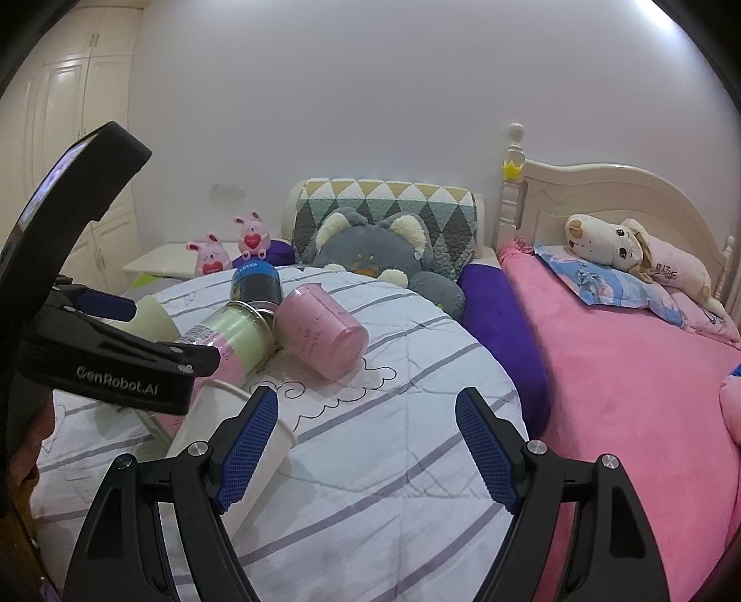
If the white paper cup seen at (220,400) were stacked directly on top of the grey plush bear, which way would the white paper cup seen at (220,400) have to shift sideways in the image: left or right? Right
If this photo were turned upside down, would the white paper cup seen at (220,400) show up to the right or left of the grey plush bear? Right
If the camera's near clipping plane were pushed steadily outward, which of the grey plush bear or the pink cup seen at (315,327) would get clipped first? The pink cup
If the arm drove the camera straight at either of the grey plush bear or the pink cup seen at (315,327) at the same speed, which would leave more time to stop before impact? The grey plush bear
